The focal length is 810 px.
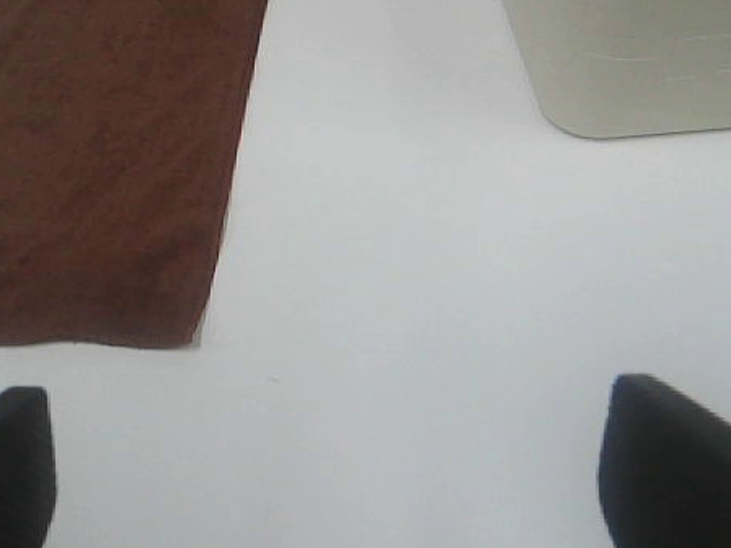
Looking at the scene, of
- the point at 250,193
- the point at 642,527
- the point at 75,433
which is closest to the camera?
the point at 642,527

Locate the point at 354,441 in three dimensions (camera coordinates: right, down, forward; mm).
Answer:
(-5, 75, 374)

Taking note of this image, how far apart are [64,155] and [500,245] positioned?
253 mm

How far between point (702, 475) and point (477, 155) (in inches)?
15.27

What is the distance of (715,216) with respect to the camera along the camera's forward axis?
45.2cm

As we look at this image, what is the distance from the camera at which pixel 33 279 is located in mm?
415

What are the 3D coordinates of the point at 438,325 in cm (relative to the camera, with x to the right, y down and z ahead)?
(3.6, 2.5, 40.9)

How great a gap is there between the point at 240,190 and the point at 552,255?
0.567 ft

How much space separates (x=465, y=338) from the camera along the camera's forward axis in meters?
0.405

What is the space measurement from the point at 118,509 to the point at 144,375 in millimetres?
63

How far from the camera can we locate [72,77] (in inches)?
19.64

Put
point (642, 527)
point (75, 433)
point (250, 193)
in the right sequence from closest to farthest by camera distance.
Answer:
point (642, 527), point (75, 433), point (250, 193)

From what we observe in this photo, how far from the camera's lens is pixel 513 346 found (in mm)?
403

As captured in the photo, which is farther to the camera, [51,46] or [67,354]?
[51,46]

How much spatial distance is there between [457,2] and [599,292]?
0.784ft

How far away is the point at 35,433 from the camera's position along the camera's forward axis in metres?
0.111

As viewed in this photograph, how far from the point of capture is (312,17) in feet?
1.765

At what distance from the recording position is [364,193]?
0.454m

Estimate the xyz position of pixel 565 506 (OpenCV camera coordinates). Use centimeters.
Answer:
(8.4, 9.8, 36.0)

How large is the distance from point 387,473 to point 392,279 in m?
0.102

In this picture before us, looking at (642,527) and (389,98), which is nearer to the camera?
(642,527)

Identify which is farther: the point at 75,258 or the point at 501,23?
the point at 501,23

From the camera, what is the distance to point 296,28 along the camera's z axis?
0.531m
